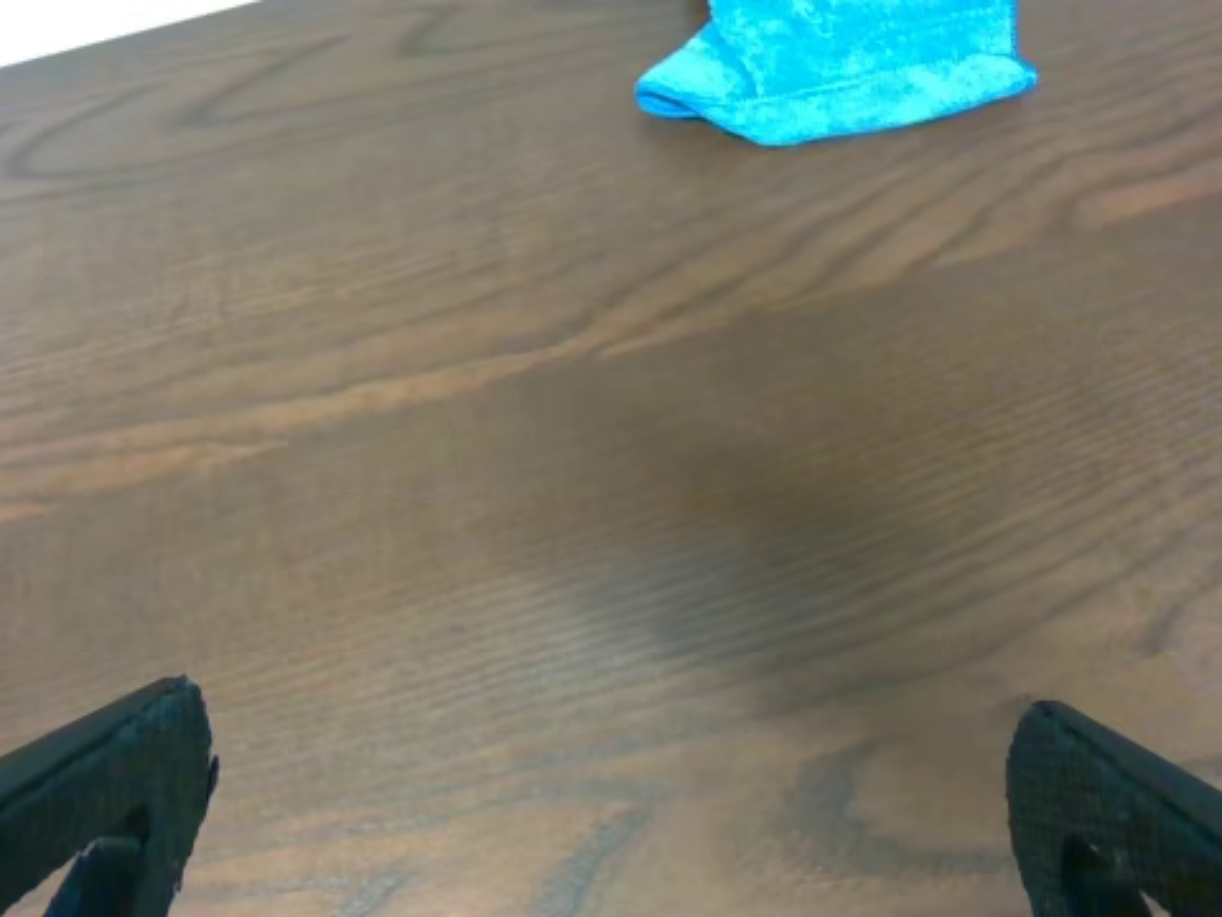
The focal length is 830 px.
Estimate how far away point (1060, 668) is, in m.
0.279
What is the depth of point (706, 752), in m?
0.278
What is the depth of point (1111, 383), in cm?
33.0
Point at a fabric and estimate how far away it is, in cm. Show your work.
Pixel: (798, 72)
Opposite edges: (647, 72), (1034, 72)
Apparent size = 1034 − 647 = 387 px
Real size ≈ 18.9 cm
Distance = focal length × real size ÷ apparent size = 830 × 18.9 ÷ 387 = 40.5 cm
